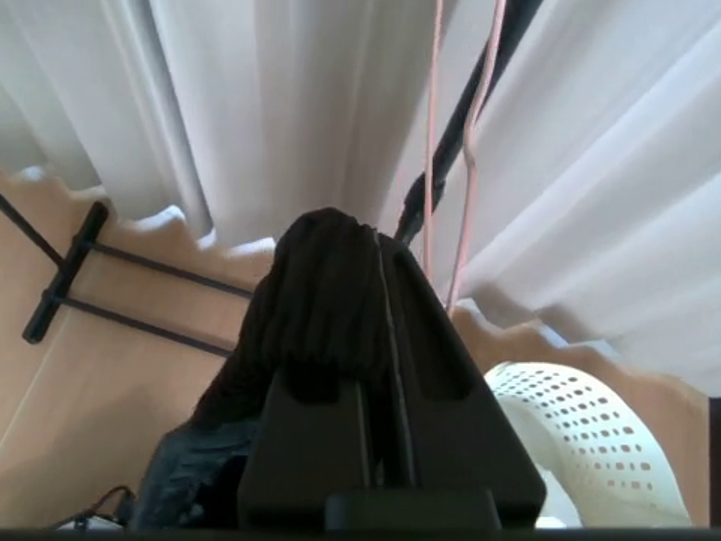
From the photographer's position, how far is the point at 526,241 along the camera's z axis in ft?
3.239

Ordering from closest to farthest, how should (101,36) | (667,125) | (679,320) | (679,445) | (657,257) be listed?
(667,125) < (101,36) < (657,257) < (679,320) < (679,445)

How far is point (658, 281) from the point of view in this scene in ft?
3.187

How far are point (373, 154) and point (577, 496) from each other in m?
0.892

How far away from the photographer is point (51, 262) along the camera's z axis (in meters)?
1.254

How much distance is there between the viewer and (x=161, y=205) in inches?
50.61

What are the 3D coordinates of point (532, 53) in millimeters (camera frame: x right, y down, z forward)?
(216, -274, 631)

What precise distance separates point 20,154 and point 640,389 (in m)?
1.792

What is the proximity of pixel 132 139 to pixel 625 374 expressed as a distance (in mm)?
1382

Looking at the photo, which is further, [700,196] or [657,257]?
[657,257]

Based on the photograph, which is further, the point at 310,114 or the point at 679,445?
the point at 679,445

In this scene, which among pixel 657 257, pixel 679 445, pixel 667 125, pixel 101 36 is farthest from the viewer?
pixel 679 445

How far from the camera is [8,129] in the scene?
114.6 centimetres

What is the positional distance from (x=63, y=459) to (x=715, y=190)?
1347 millimetres

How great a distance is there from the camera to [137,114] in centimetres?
95.8

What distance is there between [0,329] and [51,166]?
1.563ft

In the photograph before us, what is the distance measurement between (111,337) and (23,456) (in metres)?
0.328

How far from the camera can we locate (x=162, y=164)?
102.4 centimetres

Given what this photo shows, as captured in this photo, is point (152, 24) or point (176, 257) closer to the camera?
point (152, 24)

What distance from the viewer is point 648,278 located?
3.208 ft

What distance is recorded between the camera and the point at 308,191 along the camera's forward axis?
1020 millimetres

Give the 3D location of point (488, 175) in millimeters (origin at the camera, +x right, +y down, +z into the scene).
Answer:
(217, -161, 850)

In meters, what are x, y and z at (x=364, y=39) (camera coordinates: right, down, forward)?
(0.005, -0.320, 0.680)
